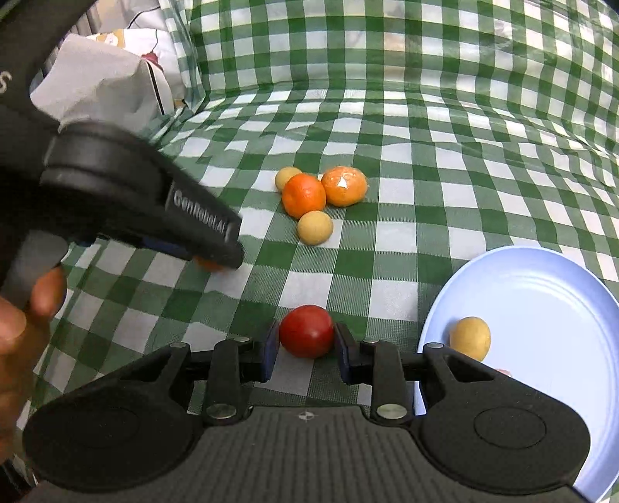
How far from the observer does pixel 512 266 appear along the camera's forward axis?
17.2 centimetres

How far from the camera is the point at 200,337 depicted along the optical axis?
0.592ft

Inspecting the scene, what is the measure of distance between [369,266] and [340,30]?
389mm

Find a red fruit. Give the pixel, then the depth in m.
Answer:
[306, 331], 0.135 m

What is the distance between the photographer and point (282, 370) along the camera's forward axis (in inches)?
6.39

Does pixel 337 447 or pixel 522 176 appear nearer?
pixel 337 447

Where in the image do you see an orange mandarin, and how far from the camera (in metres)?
(304, 195), 0.228 metres

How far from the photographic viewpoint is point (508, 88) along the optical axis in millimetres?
331

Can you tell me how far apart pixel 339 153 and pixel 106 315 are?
27.2 centimetres

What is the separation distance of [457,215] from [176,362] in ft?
0.781

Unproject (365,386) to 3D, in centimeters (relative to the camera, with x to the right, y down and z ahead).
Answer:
(3.3, 7.2, 15.0)

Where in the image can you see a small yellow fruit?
(470, 337)

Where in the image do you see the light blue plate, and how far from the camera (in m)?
(542, 294), 0.164 m

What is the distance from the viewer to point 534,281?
0.169 meters

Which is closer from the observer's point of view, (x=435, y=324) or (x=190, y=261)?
(x=435, y=324)

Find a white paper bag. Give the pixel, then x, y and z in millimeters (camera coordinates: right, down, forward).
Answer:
[101,85], at (-271, -227, 254)

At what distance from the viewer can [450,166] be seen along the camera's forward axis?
10.53 inches

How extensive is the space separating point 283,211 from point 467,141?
0.804 ft

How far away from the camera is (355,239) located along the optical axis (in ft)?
0.750

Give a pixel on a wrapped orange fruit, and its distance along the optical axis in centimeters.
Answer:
[344, 186], 23.9 centimeters

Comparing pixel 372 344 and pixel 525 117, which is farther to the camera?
pixel 525 117

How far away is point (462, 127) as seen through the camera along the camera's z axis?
1.031 ft

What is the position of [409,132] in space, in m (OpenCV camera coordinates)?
(0.125, -0.154, 0.315)
